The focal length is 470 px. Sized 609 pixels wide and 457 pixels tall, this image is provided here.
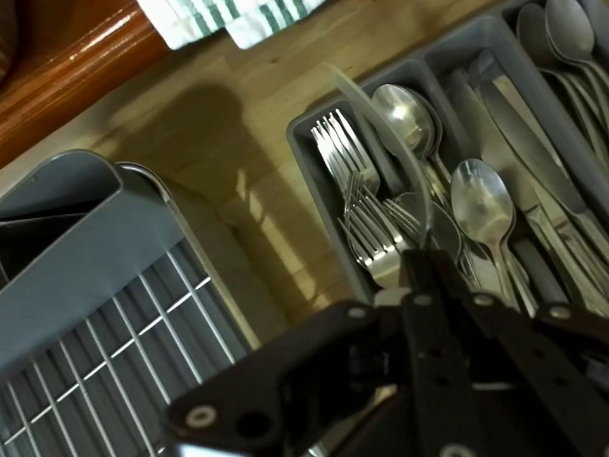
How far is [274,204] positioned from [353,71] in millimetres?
142

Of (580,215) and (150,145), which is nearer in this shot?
(580,215)

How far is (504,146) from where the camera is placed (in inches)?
13.50

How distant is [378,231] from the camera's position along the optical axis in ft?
1.124

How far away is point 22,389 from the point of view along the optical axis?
0.429 meters

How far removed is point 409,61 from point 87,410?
0.392m

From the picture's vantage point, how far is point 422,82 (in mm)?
365

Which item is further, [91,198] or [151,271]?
[151,271]

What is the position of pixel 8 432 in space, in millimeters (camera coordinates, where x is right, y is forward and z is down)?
(-260, 430, 180)

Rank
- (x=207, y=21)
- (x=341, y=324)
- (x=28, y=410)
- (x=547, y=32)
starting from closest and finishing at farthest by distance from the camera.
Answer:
(x=341, y=324) → (x=207, y=21) → (x=547, y=32) → (x=28, y=410)

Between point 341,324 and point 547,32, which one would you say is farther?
point 547,32

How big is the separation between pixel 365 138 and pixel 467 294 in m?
0.265

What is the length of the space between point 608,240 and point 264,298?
0.240 m

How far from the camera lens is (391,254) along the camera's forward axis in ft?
1.105

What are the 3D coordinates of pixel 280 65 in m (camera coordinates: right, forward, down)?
(-0.022, 0.453, -0.158)

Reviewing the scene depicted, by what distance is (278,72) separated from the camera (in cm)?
45.2

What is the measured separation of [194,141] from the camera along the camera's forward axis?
0.468 m

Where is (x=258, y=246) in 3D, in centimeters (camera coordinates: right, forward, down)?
(-4.1, 42.3, 1.6)

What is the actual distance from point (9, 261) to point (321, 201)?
21.5 centimetres

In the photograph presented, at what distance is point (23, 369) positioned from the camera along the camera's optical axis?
1.403ft

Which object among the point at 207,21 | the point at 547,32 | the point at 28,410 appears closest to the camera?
the point at 207,21

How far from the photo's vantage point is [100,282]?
0.367 metres

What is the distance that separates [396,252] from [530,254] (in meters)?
0.095
